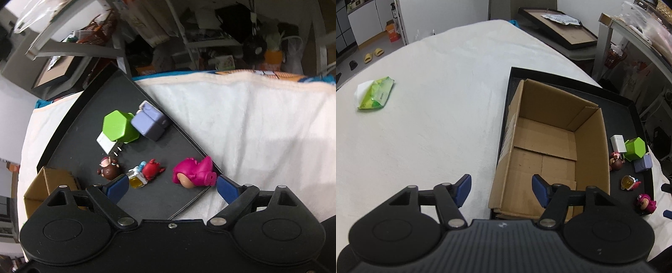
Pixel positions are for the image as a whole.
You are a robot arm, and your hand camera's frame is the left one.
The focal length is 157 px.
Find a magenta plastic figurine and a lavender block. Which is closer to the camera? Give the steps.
Magenta plastic figurine: pixel (194, 173), depth ≈ 18.0 cm
Lavender block: pixel (150, 124), depth ≈ 21.6 cm
Comparison: 18.0 < 21.6
Closer to the camera: magenta plastic figurine
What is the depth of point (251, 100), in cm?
20.4
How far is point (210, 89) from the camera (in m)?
0.231
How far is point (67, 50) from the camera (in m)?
0.348
